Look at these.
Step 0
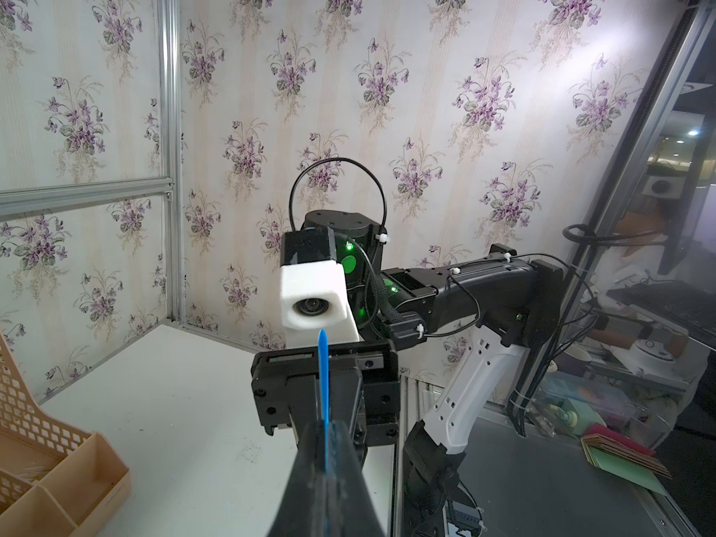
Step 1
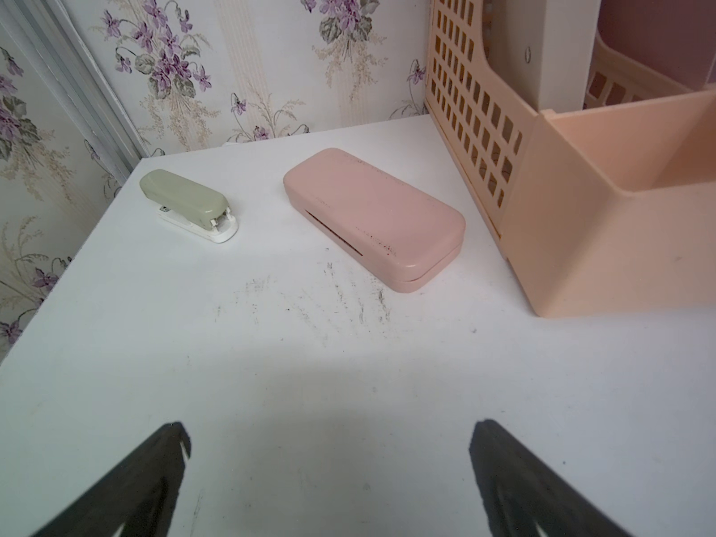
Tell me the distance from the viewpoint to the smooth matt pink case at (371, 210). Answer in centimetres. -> 23.4 cm
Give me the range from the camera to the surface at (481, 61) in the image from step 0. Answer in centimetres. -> 65.3 cm
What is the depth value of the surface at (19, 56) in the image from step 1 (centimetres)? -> 28.7 cm
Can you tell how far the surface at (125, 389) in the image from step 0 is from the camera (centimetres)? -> 62.5 cm
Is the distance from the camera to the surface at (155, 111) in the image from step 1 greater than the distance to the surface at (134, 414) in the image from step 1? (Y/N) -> Y
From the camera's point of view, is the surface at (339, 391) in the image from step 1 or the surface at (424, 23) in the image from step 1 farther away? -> the surface at (424, 23) in the image from step 1
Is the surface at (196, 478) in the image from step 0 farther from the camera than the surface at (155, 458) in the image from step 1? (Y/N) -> Y
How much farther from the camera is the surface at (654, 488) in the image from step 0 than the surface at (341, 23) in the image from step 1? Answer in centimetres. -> 38.0 cm
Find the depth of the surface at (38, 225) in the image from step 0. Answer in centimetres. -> 52.0 cm
